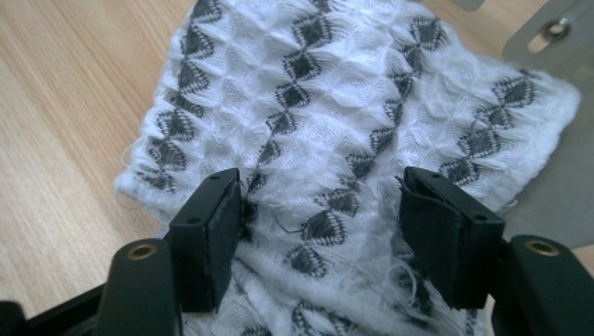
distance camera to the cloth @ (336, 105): 9.3 centimeters
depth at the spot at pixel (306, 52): 9.3 centimeters
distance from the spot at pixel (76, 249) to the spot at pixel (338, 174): 8.5 centimeters
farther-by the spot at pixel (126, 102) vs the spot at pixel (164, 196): 2.9 centimeters
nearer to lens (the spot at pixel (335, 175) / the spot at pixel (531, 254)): the spot at pixel (531, 254)
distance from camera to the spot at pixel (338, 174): 8.9 centimeters
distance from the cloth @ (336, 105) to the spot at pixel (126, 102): 8.4 centimeters
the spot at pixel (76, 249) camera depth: 9.5 centimeters
